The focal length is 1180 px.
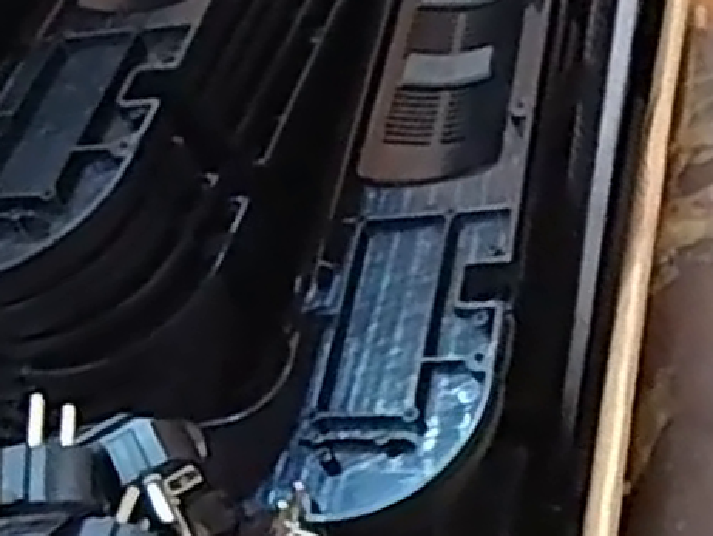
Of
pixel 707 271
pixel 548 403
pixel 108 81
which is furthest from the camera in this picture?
pixel 707 271

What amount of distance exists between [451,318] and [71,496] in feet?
0.75

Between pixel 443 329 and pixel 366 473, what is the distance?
8.0 cm

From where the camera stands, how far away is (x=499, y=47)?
69.4cm

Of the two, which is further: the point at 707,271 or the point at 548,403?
the point at 707,271

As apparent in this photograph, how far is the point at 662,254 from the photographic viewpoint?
73.5 centimetres

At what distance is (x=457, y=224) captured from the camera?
1.965 ft

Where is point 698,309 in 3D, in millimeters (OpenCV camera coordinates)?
(201, 24, 707)

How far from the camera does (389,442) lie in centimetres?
54.4

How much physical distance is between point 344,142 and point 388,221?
0.281ft

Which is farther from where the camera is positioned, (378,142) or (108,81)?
(378,142)

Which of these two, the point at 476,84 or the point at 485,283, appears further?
the point at 476,84

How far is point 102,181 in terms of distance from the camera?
20.94 inches

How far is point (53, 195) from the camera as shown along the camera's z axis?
533mm

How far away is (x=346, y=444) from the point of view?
1.808 ft

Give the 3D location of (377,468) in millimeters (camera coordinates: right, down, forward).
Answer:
(9, 90, 538)

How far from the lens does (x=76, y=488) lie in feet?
1.32

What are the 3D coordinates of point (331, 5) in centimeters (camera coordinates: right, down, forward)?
(-1.5, -15.3, 68.5)

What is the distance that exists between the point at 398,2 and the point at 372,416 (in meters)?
0.32

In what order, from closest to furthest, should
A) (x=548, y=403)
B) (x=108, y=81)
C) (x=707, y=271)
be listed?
1. (x=108, y=81)
2. (x=548, y=403)
3. (x=707, y=271)

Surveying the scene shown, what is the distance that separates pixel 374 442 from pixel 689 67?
41.8cm

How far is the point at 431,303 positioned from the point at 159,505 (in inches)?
8.10

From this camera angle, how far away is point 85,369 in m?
0.56
